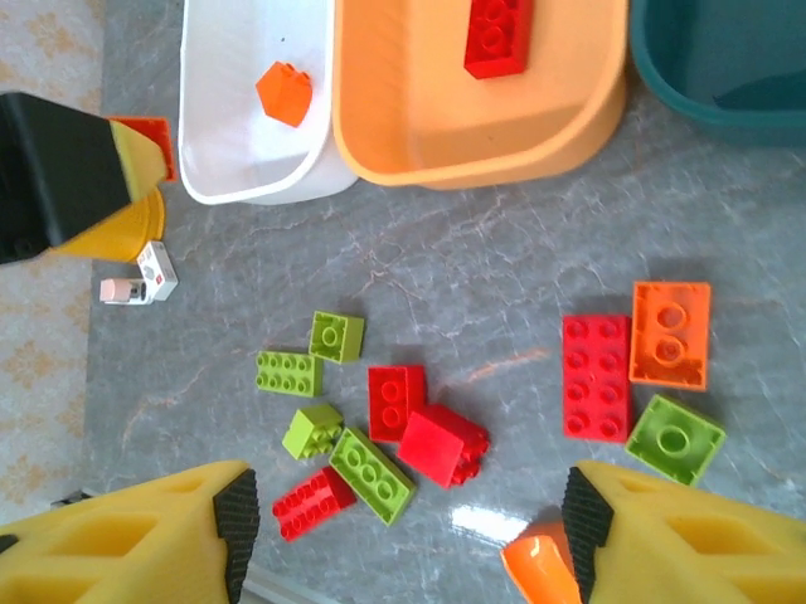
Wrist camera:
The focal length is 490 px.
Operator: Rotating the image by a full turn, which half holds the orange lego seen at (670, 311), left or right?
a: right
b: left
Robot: a
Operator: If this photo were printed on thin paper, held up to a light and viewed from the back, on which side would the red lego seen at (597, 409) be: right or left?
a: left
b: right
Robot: a
